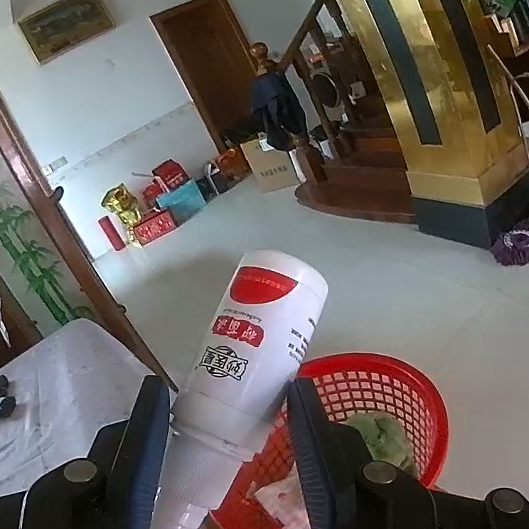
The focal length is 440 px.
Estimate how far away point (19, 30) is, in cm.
375.9
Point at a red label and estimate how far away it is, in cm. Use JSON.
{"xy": [254, 285], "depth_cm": 11.9}
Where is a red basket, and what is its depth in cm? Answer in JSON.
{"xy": [348, 381], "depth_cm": 41.2}
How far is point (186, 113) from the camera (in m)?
4.711
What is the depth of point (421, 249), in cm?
197.4
